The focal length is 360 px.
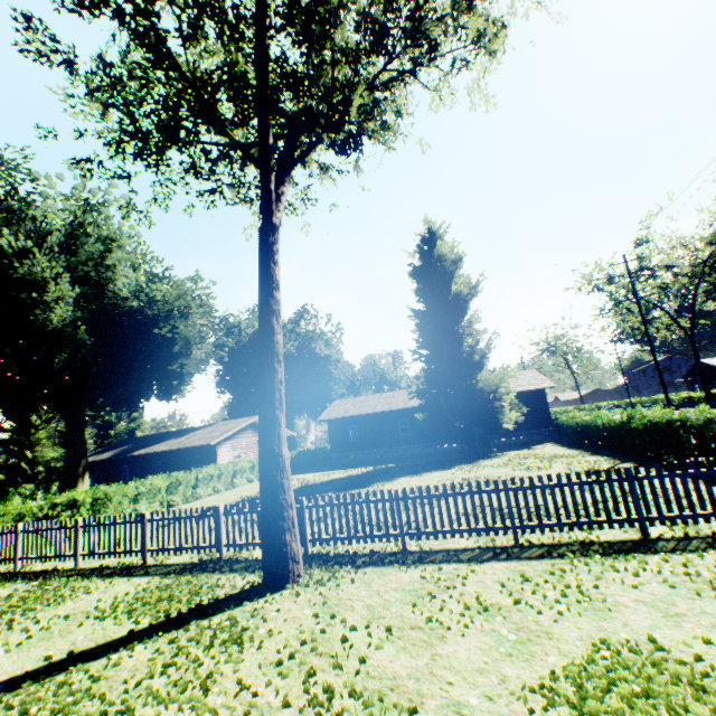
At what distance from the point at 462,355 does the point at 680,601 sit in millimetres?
22708

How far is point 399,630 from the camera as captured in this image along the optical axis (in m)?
5.16

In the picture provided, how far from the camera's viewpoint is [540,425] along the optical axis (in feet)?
101

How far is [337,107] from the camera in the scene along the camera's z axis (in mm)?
14562

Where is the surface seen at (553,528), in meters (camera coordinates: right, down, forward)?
(4.29, 3.75, 7.86)

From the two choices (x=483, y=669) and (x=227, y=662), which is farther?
(x=227, y=662)

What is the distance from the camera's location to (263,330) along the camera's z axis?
8508 millimetres

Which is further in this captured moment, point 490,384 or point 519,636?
point 490,384

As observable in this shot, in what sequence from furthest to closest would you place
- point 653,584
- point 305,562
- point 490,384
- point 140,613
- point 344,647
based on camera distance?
point 490,384 > point 305,562 > point 140,613 > point 653,584 > point 344,647

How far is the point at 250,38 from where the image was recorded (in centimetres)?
632

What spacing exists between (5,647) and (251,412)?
4890cm

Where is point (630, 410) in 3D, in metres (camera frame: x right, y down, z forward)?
(14.02, 2.68, 18.42)

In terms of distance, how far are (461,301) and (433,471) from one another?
1486 centimetres

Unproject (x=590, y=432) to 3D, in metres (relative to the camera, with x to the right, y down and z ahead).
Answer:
(14.51, 4.65, 22.38)

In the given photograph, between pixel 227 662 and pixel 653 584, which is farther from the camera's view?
pixel 653 584

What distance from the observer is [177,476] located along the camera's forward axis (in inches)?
825

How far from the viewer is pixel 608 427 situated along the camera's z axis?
766 inches

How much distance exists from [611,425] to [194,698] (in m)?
22.0

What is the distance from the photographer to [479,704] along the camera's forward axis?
12.0 ft

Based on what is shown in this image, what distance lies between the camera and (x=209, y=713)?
156 inches

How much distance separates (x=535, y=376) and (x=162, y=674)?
3478cm

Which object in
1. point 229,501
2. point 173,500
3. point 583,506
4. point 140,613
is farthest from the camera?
point 173,500

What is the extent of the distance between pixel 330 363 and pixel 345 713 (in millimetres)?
45953
